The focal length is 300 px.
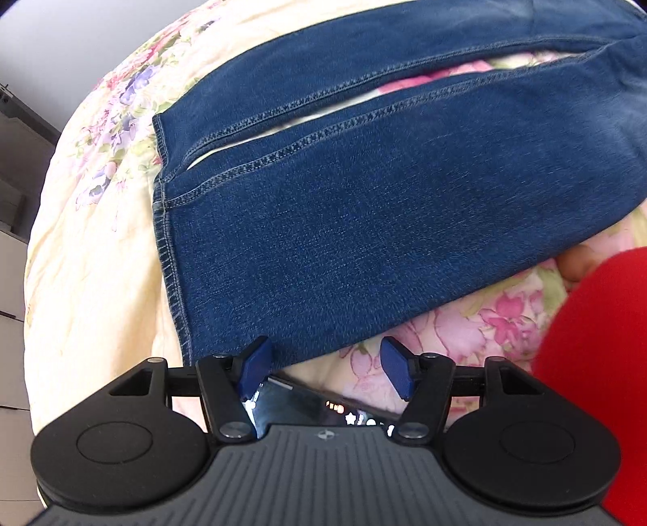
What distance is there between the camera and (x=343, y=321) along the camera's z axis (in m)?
0.161

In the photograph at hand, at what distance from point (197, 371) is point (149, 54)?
72.0cm

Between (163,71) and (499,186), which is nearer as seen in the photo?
(499,186)

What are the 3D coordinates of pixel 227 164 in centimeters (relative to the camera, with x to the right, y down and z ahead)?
(-7.5, -8.2, 21.6)

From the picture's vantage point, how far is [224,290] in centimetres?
18.2

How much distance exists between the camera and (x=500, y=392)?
69 millimetres

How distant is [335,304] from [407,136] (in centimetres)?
12.3

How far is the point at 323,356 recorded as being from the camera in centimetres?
16.5

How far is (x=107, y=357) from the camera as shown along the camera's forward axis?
0.634 ft

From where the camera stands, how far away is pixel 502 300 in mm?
145

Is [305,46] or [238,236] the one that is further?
[305,46]

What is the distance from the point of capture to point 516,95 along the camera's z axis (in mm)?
178

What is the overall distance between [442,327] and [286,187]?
0.130 m

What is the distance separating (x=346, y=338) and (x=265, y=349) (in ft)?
0.152

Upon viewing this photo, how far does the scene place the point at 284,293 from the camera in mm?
173

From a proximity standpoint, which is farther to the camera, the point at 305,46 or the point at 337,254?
the point at 305,46

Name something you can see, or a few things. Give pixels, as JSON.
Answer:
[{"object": "red sleeve", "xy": [595, 364]}]

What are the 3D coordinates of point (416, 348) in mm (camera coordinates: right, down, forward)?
(49, 42, 152)
